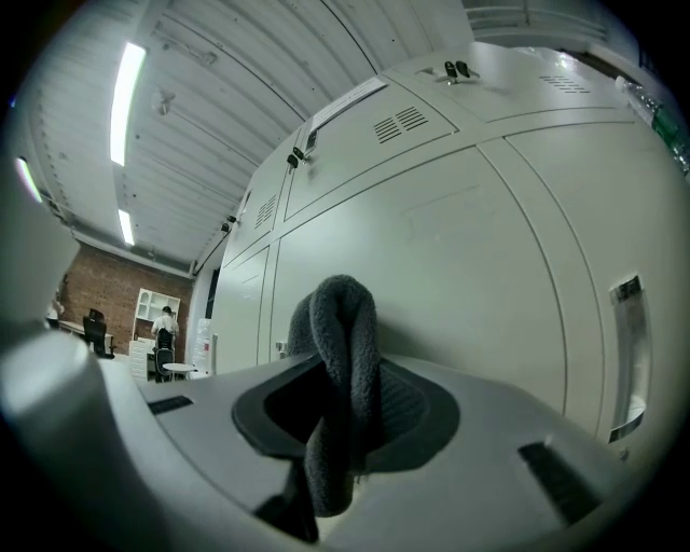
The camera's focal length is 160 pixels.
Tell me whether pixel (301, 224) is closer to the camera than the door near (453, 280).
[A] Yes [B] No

[B] No

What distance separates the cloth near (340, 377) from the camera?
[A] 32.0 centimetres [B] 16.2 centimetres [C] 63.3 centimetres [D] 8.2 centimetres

[D] 8.2 centimetres

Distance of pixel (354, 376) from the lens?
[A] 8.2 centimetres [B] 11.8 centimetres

[A] 8.2 centimetres

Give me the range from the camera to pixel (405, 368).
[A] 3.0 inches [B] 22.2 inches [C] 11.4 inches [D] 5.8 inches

[A] 3.0 inches

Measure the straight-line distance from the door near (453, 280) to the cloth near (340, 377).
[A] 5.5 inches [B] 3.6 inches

[B] 3.6 inches

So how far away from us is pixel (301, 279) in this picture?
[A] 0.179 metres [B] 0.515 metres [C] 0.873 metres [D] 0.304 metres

[A] 0.179 metres

